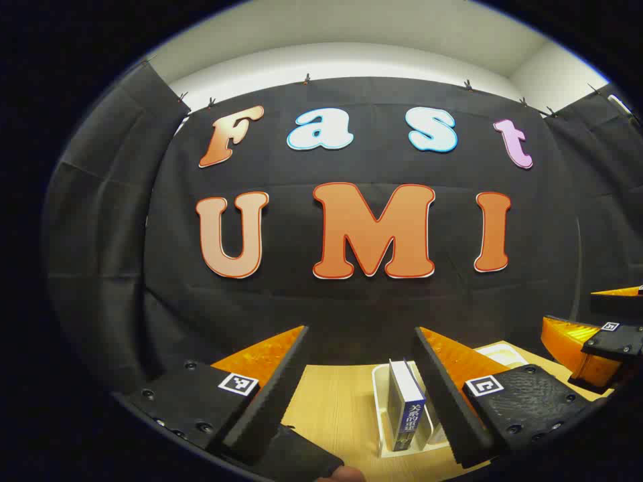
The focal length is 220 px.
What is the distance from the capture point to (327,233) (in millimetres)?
622

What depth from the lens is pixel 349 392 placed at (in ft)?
1.541

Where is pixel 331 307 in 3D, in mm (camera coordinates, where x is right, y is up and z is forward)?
(27, -234, 634)

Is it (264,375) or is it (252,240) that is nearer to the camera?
(264,375)

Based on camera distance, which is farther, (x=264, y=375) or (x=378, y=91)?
(x=378, y=91)

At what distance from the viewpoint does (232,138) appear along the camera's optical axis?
0.731 m

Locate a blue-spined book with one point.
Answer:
(407,412)

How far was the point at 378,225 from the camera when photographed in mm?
597

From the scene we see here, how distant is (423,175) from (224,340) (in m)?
0.984

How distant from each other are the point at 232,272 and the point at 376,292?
48.2cm

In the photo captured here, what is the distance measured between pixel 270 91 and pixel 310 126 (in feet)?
1.232

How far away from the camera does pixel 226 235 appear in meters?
0.695

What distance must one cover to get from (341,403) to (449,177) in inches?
32.80

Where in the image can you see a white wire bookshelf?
(379,402)

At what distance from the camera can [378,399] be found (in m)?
0.306

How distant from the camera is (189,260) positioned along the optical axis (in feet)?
2.365

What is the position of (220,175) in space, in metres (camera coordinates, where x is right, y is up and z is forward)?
(-0.396, 0.280, 0.720)

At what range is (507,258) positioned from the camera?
515 mm
